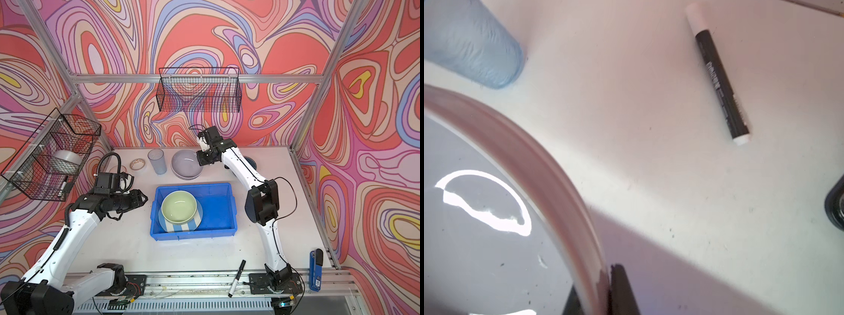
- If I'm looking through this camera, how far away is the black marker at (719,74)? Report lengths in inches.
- Approximately 10.0 inches.
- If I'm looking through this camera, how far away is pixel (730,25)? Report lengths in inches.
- Approximately 10.7 inches.
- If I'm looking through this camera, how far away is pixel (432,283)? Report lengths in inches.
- Approximately 4.7 inches.
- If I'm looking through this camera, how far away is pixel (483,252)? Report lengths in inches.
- Approximately 4.8 inches.
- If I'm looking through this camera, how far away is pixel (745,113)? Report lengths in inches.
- Approximately 10.3 inches.
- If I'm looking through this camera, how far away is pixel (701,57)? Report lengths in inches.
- Approximately 10.7 inches.
